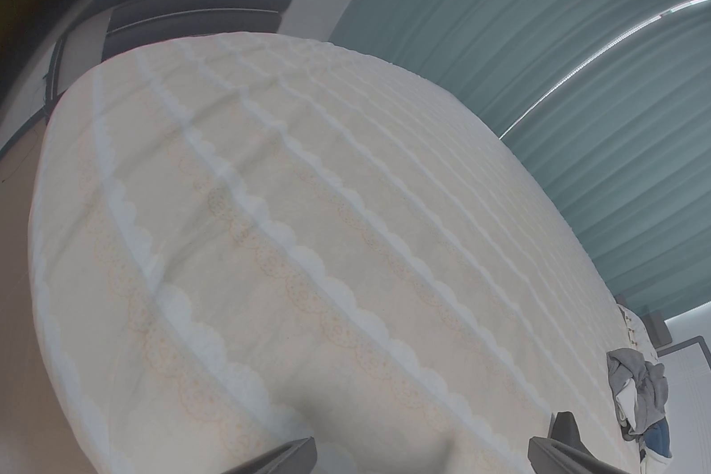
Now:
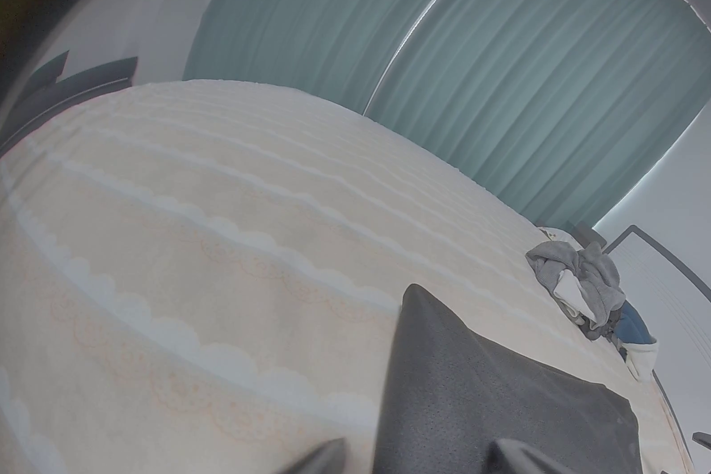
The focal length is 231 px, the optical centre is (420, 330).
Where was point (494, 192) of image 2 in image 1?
[594, 259]
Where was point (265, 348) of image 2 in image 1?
[514, 439]
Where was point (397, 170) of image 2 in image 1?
[545, 251]
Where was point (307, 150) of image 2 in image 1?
[501, 229]
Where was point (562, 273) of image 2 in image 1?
[628, 381]
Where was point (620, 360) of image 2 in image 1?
[638, 460]
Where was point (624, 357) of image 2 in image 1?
[641, 458]
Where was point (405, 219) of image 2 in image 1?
[555, 327]
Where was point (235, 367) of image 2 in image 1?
[505, 449]
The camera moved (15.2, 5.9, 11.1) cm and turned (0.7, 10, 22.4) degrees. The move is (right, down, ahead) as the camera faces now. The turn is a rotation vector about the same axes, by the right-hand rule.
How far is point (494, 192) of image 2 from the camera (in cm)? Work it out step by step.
Same point in image 1: (594, 259)
Lens distortion: too large to triangulate
Estimated depth ≈ 134.5 cm
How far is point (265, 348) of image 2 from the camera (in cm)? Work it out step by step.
Same point in image 1: (514, 439)
Lens distortion: too large to triangulate
Estimated depth ≈ 9.2 cm
